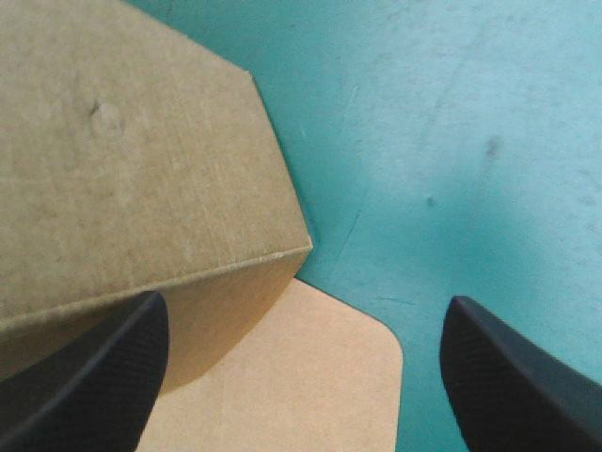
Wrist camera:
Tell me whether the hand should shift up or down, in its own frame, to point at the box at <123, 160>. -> up
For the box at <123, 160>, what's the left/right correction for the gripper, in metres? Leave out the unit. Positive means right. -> -0.052
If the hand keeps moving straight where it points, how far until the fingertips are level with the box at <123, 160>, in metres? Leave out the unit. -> 0.028
